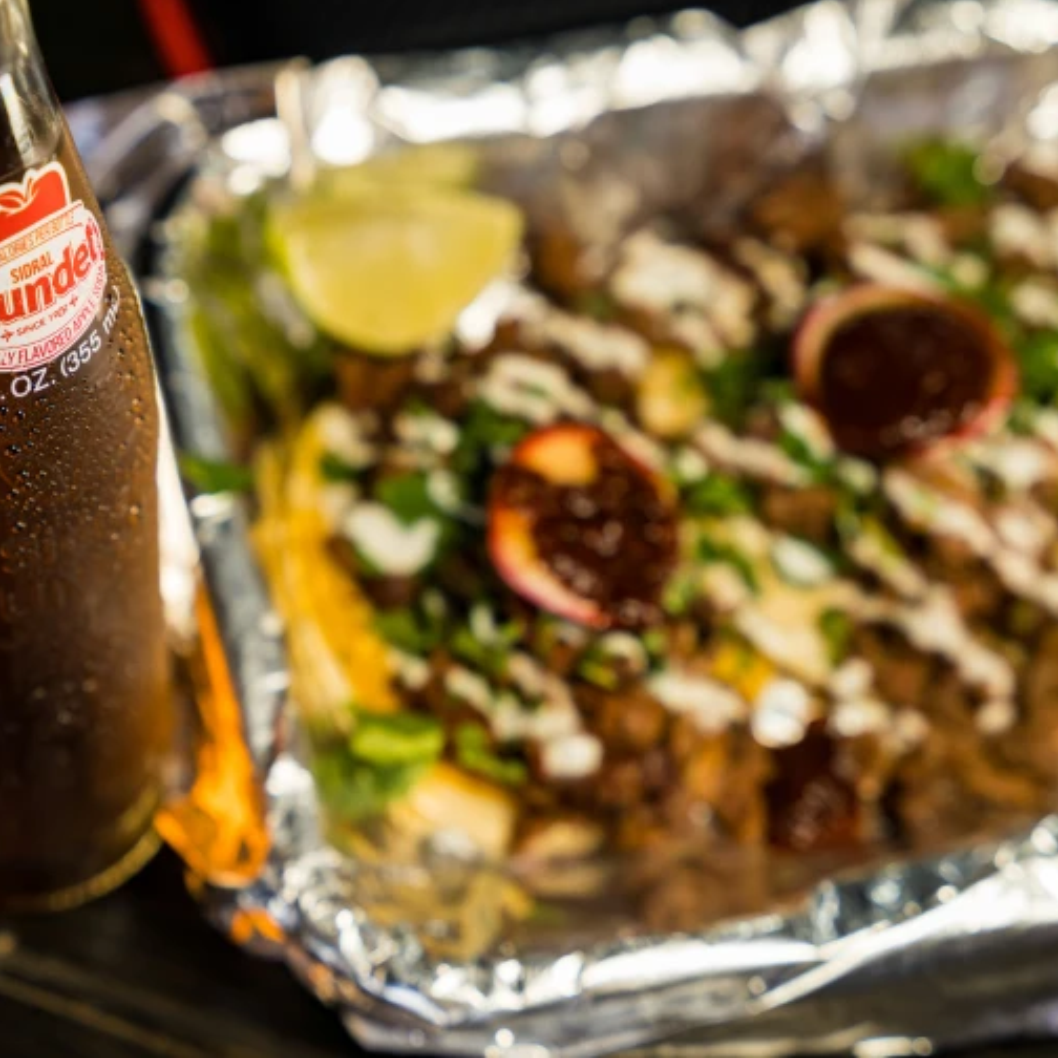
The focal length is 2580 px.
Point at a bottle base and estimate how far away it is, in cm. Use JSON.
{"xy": [30, 891], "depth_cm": 48.9}
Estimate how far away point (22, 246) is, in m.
0.385
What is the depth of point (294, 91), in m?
0.577
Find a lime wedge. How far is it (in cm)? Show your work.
Position in the image: (391, 261)
Edge pixels: (284, 269), (517, 246)
Size in the image = √((517 - 284)² + (269 - 246)²) = 234 px
Actual size ≈ 5.2 cm
Depth = focal length × actual size / size in the image = 2580 × 5.2 / 234 = 57.3 cm
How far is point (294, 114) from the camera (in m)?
0.579
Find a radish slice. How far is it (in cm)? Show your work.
Position in the image: (901, 370)
Edge pixels: (794, 355), (1017, 385)
Size in the image = √((1017 - 794)² + (385 - 355)²) = 225 px
Actual size ≈ 4.9 cm
Depth = focal length × actual size / size in the image = 2580 × 4.9 / 225 = 56.2 cm
